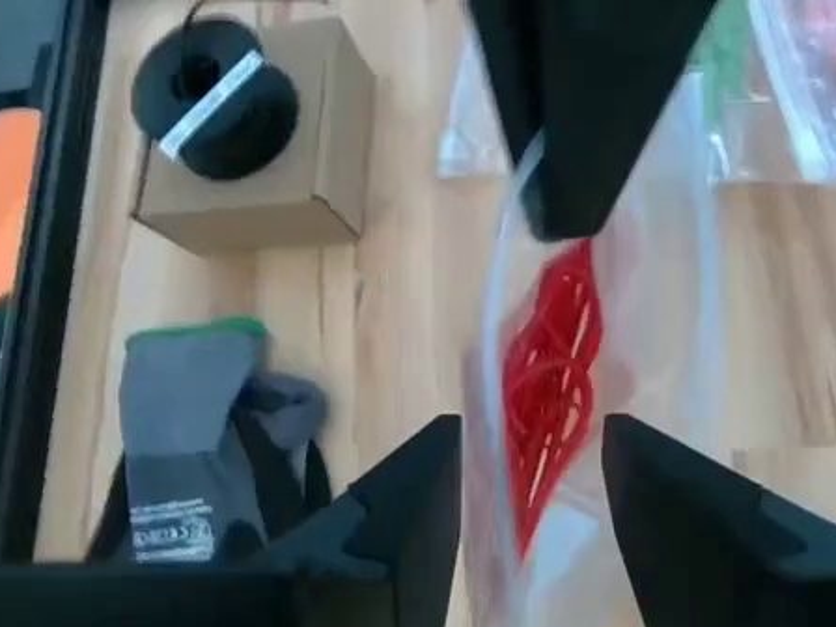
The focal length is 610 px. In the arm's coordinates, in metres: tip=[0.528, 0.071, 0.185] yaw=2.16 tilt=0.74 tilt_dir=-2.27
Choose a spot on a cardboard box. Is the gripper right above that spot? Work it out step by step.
Cardboard box: pixel (275, 209)
Going straight down, the gripper lands at: (605, 514)
Offset right in the image ≈ -0.143 m
Offset up in the image ≈ 0.140 m
Image right, in the arm's axes = (cos(yaw), sin(yaw)) = (cos(2.16), sin(2.16)) = (-0.556, 0.831)
Image up, in the arm's axes = (-sin(yaw), cos(yaw)) = (-0.831, -0.556)
Move = offset right × image right + offset up × image up = -0.143 × (-0.556, 0.831) + 0.140 × (-0.831, -0.556) = (-0.037, -0.197) m
New position = tip + move = (0.528, 0.071) + (-0.037, -0.197) = (0.491, -0.126) m
Length of the move = √((-0.037)² + (-0.197)²) = 0.200 m
Lined up (within 0.02 m)? 0.200 ≥ 0.02, so no
